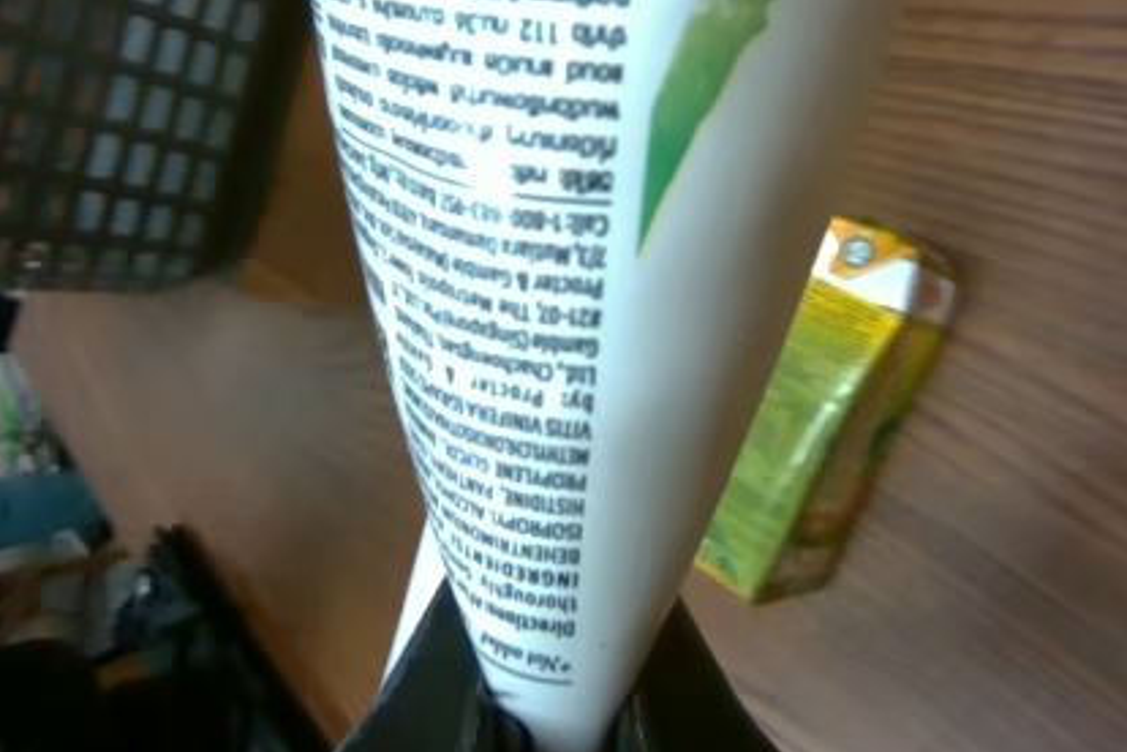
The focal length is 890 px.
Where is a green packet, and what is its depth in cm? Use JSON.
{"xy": [880, 292], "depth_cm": 29.2}
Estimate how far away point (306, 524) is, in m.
0.55
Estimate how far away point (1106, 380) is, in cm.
29.2
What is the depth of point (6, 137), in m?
0.49
